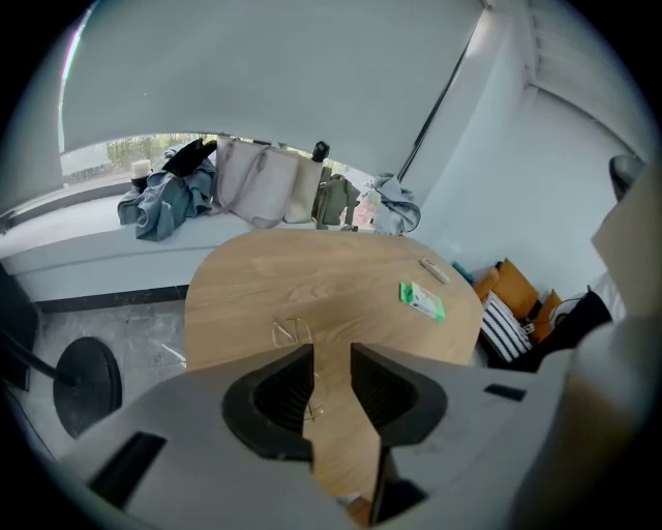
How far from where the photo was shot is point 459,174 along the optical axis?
884 mm

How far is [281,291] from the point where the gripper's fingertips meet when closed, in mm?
175

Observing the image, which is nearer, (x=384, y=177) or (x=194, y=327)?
(x=194, y=327)

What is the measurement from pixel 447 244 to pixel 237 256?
6.736ft

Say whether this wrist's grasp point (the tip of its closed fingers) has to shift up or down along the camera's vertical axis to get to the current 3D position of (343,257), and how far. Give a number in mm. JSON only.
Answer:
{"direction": "up", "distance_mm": 73}

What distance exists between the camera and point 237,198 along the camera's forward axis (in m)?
0.439

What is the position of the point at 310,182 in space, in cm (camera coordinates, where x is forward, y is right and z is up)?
(48.0, -7.2, 27.4)

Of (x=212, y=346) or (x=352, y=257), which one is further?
(x=352, y=257)

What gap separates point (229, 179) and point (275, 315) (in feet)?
1.580

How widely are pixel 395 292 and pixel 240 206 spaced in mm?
535

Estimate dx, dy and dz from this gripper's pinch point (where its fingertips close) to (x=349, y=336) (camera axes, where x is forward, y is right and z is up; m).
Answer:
(0.126, 0.019, -0.063)

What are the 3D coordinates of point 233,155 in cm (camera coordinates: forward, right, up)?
(39.7, -32.5, 35.8)

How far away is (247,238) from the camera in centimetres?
32.5

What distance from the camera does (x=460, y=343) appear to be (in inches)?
12.14

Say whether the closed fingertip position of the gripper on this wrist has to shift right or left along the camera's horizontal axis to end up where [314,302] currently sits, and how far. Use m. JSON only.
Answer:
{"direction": "left", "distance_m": 0.039}

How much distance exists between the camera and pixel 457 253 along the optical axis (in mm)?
1519

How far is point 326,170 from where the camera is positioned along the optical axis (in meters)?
0.622

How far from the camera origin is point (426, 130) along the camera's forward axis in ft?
2.529

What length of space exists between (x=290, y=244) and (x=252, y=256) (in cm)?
9.6

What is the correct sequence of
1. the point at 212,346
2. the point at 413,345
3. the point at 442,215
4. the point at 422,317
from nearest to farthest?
the point at 212,346 < the point at 413,345 < the point at 422,317 < the point at 442,215

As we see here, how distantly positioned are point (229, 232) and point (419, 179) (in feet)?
3.744

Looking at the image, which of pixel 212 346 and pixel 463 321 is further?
pixel 463 321

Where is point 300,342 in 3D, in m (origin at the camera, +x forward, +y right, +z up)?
(0.204, -0.045, -0.109)

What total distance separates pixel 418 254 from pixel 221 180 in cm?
82.2

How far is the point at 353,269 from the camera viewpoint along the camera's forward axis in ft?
1.230

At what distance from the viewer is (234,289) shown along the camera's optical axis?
0.225 meters

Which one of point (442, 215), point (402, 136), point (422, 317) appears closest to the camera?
point (422, 317)
